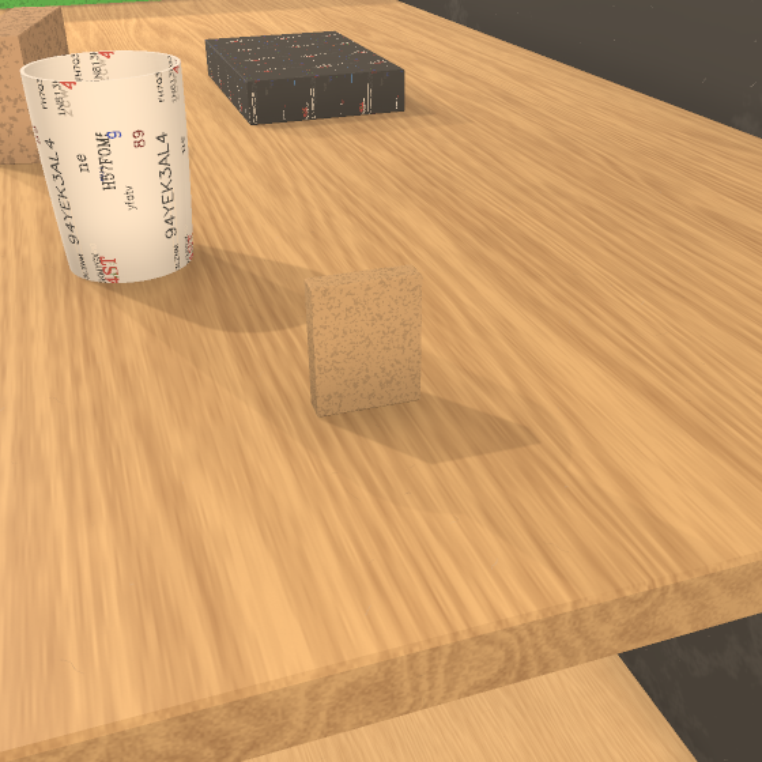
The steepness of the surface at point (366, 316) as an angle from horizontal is 90°.
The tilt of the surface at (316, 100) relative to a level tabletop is 90°.
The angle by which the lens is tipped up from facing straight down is 60°.
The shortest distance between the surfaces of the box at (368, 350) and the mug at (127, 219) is 16.3 cm.
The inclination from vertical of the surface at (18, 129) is 0°.
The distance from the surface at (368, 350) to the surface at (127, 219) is 18.7 cm.
